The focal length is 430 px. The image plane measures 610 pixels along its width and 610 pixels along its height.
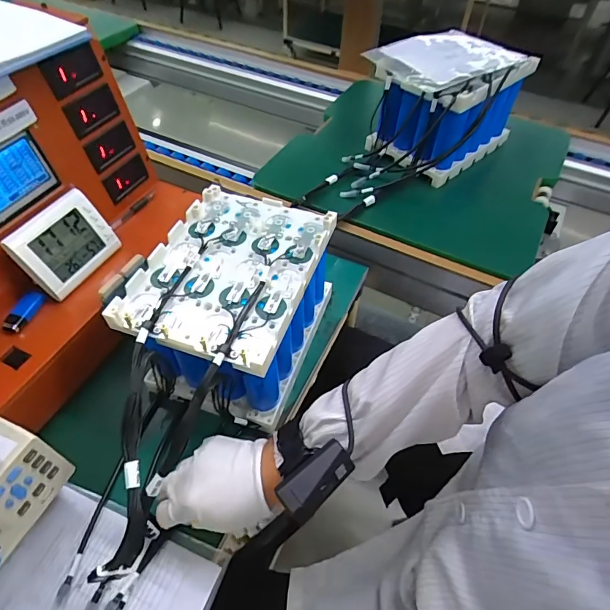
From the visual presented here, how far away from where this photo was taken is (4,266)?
0.505 m

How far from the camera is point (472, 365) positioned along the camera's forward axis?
0.361 m

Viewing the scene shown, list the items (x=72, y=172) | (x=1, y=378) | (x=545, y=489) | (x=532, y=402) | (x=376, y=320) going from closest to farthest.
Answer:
1. (x=545, y=489)
2. (x=532, y=402)
3. (x=1, y=378)
4. (x=72, y=172)
5. (x=376, y=320)

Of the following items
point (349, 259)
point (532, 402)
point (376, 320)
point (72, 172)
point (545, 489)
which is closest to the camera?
point (545, 489)

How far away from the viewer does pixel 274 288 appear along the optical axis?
469 millimetres

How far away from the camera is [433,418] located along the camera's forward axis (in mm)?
381

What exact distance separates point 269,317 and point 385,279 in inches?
13.97

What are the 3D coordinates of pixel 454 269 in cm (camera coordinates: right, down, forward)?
(23.2, -5.5, 66.2)

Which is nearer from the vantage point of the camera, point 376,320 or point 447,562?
point 447,562

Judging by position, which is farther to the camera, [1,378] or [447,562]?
[1,378]

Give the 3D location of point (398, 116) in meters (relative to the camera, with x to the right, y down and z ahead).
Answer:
(0.170, -0.344, 0.779)

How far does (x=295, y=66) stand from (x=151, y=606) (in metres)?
1.192

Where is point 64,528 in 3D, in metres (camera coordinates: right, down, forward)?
(-0.253, 0.236, 0.450)

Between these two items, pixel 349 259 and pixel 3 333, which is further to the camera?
pixel 349 259

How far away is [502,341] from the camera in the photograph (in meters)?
0.345

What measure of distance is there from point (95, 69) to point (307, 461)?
0.536 m

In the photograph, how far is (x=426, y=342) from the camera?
39.3 centimetres

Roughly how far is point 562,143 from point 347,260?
1.992 ft

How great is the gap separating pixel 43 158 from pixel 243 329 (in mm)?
340

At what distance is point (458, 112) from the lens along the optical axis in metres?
0.692

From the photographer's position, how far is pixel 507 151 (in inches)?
35.31

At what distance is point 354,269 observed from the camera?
0.700m

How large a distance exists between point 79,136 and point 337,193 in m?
0.406
